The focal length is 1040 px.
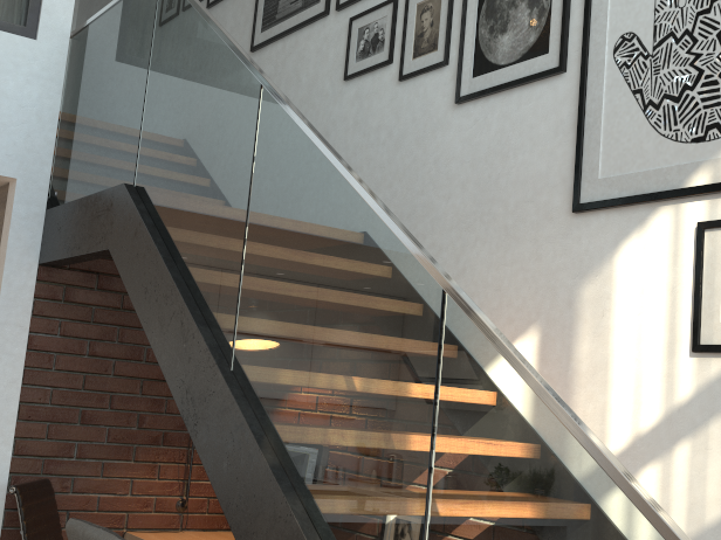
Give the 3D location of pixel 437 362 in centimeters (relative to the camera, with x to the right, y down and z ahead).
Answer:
(18, 21, 239)

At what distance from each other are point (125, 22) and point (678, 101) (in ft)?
8.18

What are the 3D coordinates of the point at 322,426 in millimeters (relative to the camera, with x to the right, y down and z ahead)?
(-101, 413, 2760)

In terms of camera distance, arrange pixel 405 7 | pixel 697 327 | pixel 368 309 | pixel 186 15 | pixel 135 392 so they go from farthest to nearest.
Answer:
1. pixel 135 392
2. pixel 405 7
3. pixel 186 15
4. pixel 697 327
5. pixel 368 309

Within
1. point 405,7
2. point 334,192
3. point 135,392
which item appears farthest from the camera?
point 135,392

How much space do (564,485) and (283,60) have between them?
4.23 meters

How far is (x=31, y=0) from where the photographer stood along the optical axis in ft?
16.7

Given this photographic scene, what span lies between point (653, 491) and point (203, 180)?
1825 mm

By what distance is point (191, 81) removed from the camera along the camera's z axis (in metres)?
3.88

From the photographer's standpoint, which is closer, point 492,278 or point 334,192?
point 334,192

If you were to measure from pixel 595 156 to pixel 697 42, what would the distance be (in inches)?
20.7

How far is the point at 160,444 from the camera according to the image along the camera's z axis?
5.33 meters

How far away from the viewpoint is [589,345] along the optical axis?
3.58 m

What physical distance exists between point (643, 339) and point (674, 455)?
39 centimetres

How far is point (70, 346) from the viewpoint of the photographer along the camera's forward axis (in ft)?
16.7

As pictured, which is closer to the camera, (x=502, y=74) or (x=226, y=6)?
(x=502, y=74)

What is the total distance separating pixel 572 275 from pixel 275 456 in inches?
53.2

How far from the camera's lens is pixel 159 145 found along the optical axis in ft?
13.3

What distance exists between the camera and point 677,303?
329 cm

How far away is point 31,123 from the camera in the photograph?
5.05m

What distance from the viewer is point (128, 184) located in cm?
421

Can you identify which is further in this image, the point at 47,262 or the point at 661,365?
the point at 47,262

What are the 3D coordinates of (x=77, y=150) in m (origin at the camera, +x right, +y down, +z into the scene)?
(-1.35, -0.57, 4.92)
